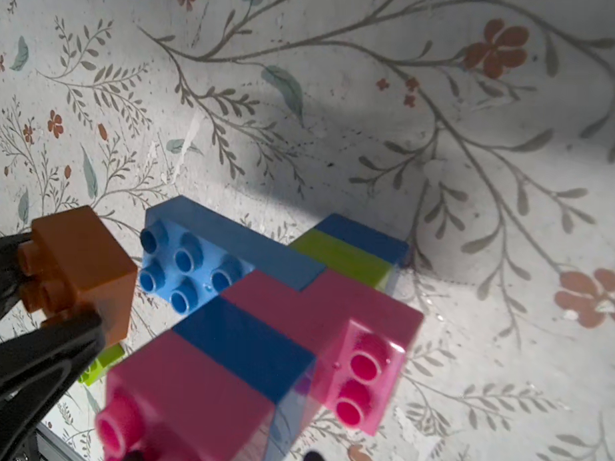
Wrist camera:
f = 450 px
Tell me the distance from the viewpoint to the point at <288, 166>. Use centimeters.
Approximately 18.9 centimeters.
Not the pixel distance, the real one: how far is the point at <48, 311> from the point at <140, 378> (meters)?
Approximately 0.049 meters.
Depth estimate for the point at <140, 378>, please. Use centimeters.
Approximately 9.1 centimeters.
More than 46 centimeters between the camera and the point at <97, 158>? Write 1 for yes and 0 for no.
0
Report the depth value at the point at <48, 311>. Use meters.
Approximately 0.119 meters.
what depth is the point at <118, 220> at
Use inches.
Approximately 10.0 inches.
